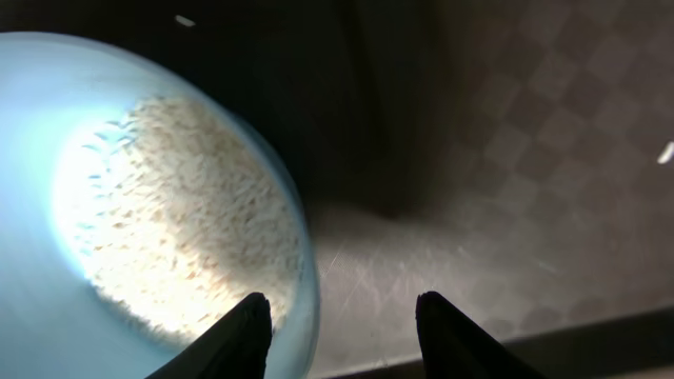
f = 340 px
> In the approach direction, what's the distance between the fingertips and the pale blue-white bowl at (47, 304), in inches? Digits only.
0.9
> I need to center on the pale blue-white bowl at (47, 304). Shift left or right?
left
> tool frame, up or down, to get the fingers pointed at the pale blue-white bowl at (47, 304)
down
